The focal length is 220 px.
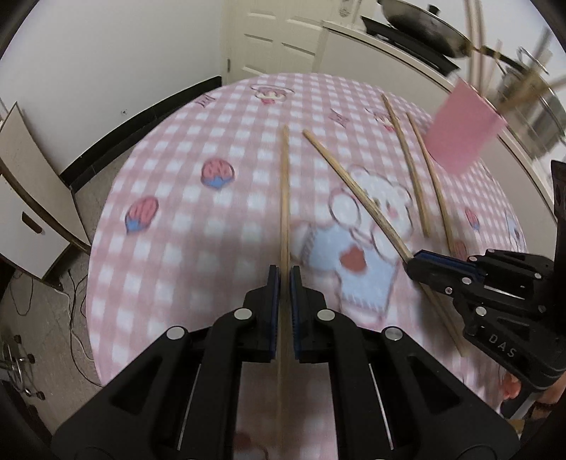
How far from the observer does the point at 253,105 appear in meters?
0.216

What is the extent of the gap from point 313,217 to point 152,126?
1494mm

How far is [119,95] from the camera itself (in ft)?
2.822

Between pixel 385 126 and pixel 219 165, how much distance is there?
0.206 m

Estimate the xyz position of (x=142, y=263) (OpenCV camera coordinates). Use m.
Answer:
(-0.092, 0.029, 0.117)

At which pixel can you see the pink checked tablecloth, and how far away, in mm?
[169, 226], 133 mm

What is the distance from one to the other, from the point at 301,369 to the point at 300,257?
0.070m

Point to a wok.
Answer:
(417, 25)

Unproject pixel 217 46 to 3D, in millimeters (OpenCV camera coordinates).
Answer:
(-478, -1219, 1146)

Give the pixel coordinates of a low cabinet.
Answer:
(25, 212)

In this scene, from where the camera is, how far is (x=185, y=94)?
1.268 m

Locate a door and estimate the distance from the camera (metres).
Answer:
(279, 38), 0.926 metres

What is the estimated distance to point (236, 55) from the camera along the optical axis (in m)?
1.173

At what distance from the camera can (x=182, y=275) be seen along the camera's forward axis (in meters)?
0.119

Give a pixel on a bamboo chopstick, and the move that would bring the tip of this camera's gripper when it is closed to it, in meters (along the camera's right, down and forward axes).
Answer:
(283, 197), offset (-0.001, -0.049, 0.027)

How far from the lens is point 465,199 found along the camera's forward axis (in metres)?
0.201

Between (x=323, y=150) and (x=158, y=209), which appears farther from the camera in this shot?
(x=323, y=150)

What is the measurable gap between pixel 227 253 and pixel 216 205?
36 mm

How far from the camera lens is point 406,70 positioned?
0.356 metres

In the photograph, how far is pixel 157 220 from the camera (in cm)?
13.3

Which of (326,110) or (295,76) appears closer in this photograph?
(326,110)

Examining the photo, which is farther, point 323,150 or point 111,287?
point 323,150
